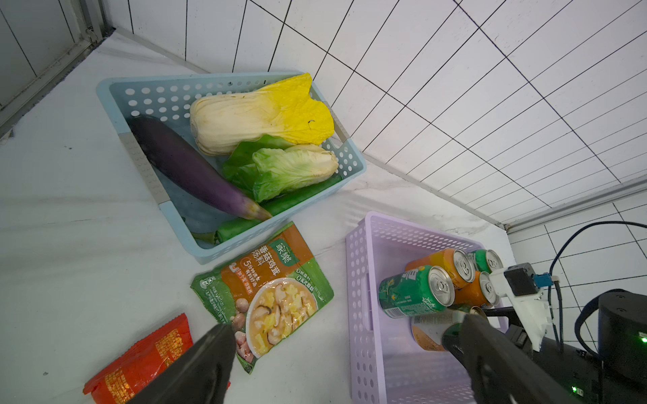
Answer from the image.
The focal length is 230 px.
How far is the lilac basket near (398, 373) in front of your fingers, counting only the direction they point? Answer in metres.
about 0.152 metres
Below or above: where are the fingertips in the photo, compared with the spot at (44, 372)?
above
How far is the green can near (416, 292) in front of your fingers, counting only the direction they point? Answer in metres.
about 0.179 metres
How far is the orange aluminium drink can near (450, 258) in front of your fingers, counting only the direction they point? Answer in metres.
about 0.240 metres
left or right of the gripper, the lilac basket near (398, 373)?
right
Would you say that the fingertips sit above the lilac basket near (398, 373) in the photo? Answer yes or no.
yes
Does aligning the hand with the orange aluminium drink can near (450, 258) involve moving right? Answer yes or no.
yes
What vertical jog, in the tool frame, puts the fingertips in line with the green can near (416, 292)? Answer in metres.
down 0.171 metres
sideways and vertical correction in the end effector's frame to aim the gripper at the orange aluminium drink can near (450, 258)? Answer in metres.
right 0.194 metres, down 0.164 metres
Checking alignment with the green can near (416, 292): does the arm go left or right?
right
